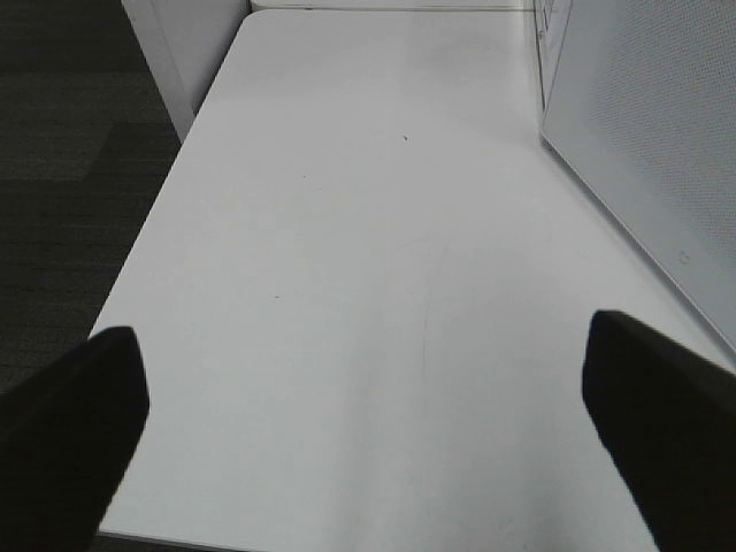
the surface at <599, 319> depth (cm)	11.6
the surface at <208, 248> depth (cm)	46.7
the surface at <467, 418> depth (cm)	36.8
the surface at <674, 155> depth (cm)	37.0
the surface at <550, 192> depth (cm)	48.4
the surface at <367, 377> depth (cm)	38.8
